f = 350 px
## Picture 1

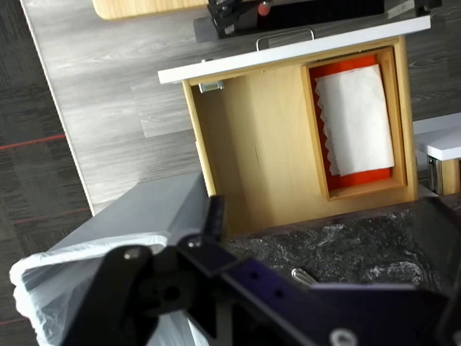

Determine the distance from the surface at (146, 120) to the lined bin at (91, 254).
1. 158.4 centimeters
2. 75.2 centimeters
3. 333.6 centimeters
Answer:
2
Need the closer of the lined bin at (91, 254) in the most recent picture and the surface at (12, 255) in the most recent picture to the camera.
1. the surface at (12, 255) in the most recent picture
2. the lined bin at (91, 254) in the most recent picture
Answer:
2
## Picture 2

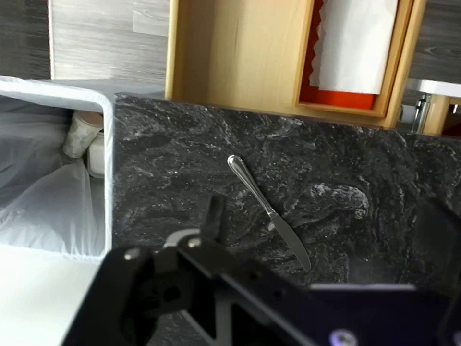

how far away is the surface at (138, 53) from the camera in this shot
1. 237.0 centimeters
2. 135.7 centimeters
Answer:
2
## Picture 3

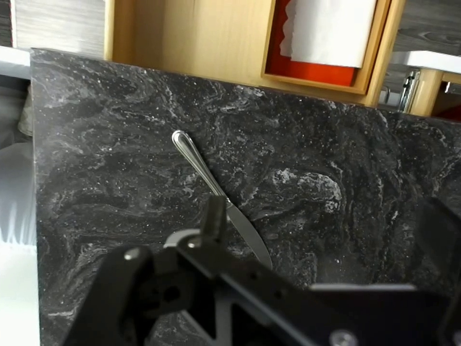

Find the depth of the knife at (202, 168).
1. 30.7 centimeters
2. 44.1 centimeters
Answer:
2
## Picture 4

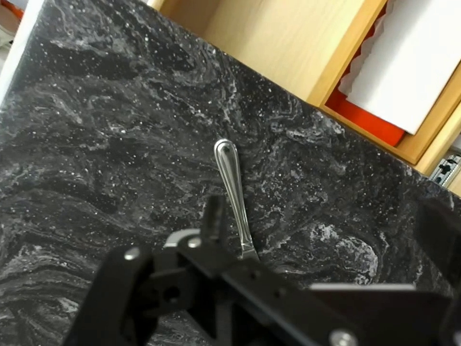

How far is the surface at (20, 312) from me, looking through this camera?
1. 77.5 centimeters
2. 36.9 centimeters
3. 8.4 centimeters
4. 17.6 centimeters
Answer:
2
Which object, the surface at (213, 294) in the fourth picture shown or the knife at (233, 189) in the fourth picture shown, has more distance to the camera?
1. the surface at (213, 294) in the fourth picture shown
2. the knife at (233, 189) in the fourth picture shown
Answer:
2
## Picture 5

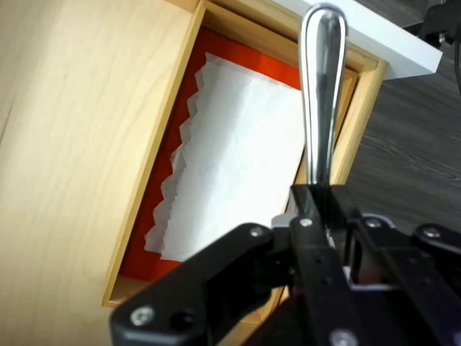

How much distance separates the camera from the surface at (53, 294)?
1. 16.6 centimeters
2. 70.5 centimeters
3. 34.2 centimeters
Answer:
3
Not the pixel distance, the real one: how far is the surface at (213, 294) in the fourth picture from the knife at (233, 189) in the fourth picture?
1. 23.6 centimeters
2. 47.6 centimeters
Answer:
1
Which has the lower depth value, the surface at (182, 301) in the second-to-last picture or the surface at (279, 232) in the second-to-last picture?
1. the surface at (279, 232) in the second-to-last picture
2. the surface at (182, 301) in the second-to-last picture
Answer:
2
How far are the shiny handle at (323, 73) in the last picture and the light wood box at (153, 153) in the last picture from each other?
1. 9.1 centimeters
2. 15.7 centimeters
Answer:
2
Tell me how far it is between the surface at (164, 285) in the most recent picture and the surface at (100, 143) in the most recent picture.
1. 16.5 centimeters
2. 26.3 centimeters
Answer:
2
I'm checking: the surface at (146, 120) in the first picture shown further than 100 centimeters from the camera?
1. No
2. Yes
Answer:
2
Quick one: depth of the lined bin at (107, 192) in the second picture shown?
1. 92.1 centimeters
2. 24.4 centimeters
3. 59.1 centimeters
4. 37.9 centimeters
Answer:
3
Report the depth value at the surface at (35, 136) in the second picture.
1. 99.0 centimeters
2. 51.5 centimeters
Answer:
1
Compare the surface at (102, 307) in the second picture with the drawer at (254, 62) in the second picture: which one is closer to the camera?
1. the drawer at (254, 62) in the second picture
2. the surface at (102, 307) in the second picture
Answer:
2
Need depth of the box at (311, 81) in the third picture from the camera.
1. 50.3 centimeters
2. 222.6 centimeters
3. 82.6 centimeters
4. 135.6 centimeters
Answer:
1
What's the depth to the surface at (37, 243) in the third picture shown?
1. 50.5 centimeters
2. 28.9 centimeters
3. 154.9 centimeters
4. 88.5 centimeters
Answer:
1
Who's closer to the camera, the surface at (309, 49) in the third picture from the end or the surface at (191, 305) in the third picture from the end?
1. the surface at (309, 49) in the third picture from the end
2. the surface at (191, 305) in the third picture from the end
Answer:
2
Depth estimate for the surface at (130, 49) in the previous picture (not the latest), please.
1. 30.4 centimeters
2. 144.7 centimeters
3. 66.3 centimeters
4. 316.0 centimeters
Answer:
1
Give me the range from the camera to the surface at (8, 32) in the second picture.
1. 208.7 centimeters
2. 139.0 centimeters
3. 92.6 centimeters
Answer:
2
